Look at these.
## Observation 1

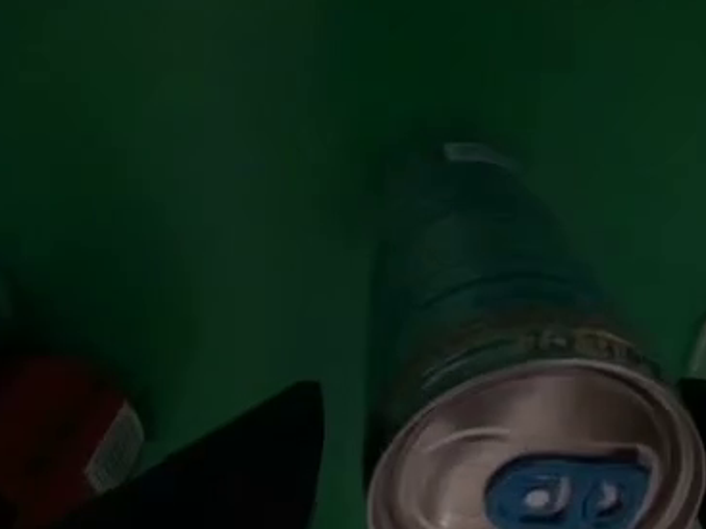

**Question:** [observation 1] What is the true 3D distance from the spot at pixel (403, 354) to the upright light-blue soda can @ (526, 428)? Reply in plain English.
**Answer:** 2.1 cm or so.

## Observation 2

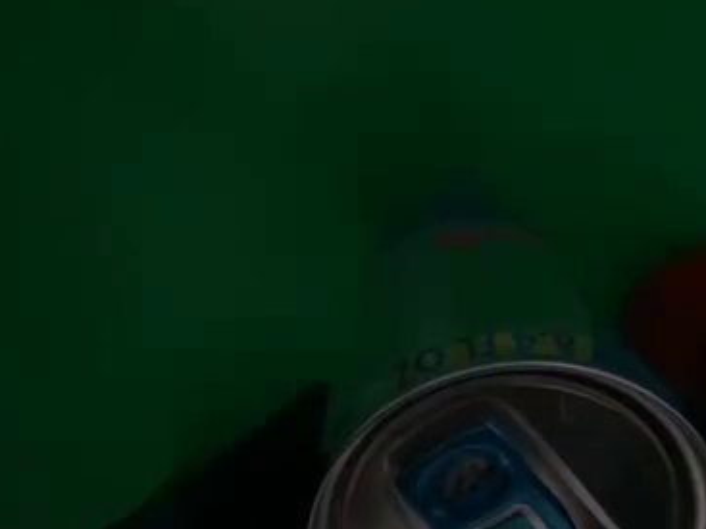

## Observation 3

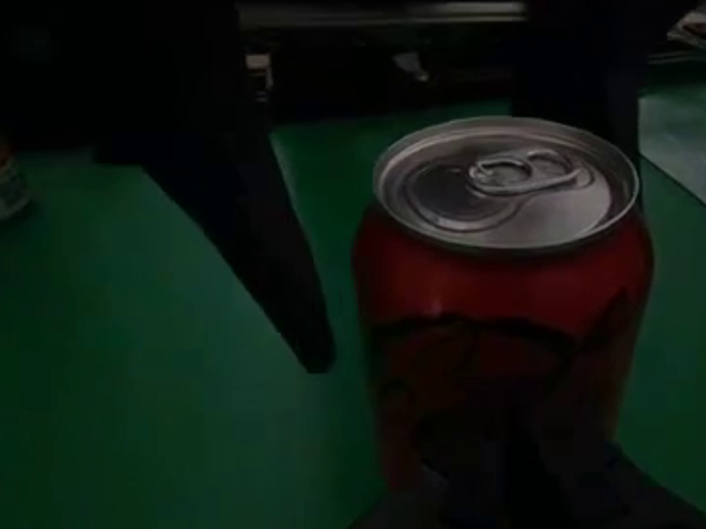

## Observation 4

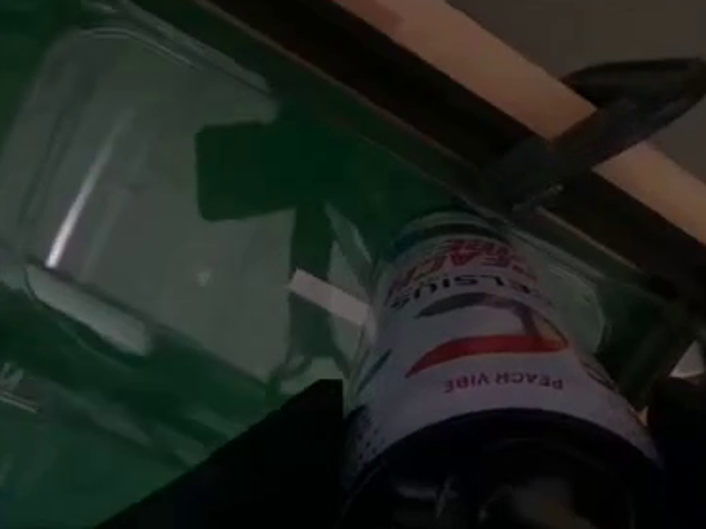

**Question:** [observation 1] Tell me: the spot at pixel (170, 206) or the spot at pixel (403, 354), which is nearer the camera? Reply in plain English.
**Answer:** The spot at pixel (403, 354) is closer to the camera.

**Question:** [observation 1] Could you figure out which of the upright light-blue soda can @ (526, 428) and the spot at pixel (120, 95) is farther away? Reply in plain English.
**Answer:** That would be the spot at pixel (120, 95).

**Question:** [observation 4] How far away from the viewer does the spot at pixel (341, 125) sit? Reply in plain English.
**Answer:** Close to 22.1 cm.

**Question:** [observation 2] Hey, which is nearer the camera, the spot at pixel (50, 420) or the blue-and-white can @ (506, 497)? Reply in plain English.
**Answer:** Going with the blue-and-white can @ (506, 497).

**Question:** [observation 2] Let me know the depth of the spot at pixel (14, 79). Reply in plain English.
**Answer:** Looks like 21.7 cm.

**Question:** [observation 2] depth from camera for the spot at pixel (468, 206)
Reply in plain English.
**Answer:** It's roughly 21.5 cm from the lens.

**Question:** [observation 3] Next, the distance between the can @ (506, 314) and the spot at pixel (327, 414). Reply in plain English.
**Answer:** Straight line: 14.3 cm.

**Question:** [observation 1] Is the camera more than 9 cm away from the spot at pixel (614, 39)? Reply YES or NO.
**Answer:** YES.

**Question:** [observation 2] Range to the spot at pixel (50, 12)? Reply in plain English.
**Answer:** It's about 21.2 cm away.

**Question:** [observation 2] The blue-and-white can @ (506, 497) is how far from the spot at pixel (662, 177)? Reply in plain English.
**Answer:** Roughly 17.6 cm.

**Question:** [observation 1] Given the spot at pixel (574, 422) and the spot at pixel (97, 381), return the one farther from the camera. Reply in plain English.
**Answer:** The spot at pixel (97, 381) is deeper.

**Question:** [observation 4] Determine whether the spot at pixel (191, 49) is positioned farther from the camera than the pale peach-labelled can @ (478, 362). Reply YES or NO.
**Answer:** YES.

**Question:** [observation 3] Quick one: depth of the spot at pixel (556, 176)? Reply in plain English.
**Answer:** Looks like 12.7 cm.

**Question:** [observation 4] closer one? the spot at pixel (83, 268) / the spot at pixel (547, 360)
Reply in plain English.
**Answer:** The spot at pixel (547, 360) is nearer the lens.

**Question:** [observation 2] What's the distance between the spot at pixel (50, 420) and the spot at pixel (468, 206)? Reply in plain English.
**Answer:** ~17.5 cm

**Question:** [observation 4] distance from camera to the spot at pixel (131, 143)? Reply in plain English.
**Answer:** It's 22.2 cm away.

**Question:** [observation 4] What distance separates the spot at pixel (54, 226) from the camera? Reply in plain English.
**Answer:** It's about 22.9 cm away.

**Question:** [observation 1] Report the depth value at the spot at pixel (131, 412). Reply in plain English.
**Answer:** It's about 23.9 cm away.

